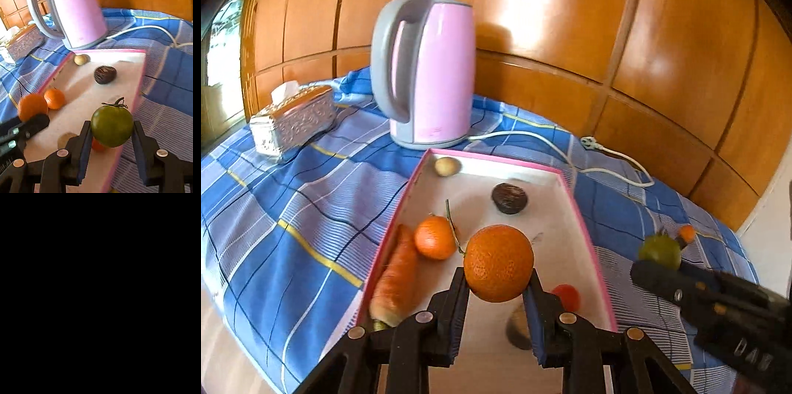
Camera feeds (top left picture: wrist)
Q: Jaw opening for the green tomato near x=112, y=125?
A: 1.2 inches
